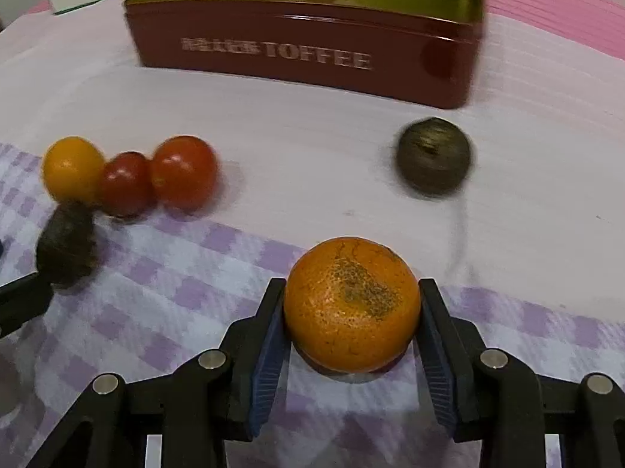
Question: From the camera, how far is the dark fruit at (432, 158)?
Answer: 14cm.

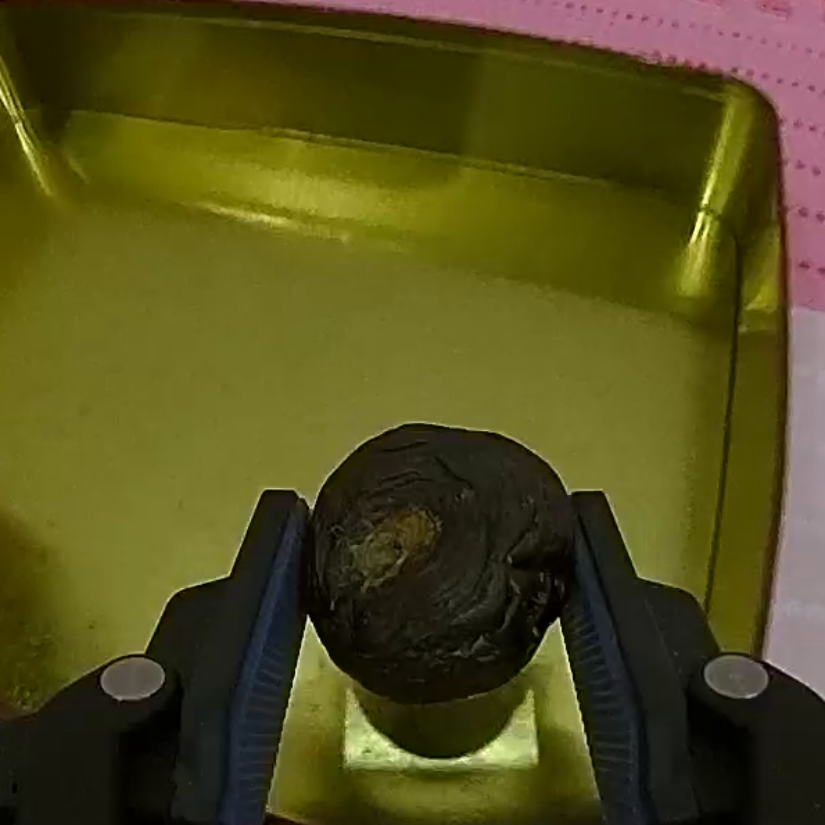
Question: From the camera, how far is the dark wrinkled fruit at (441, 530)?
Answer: 10cm.

